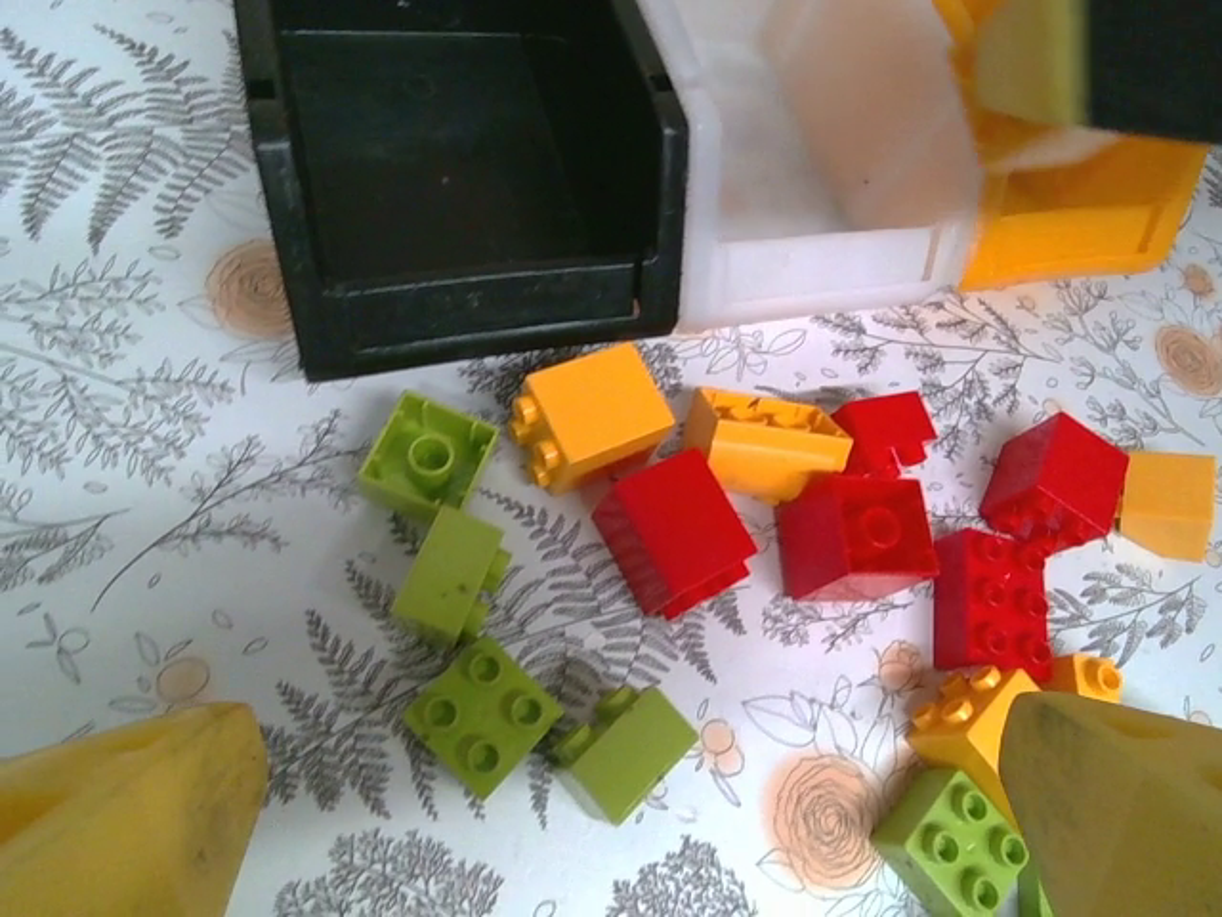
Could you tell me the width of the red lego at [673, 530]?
41 mm
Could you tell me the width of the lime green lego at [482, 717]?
31 mm
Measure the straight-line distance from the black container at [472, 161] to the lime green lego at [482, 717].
209 mm
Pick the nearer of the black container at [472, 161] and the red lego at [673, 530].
The red lego
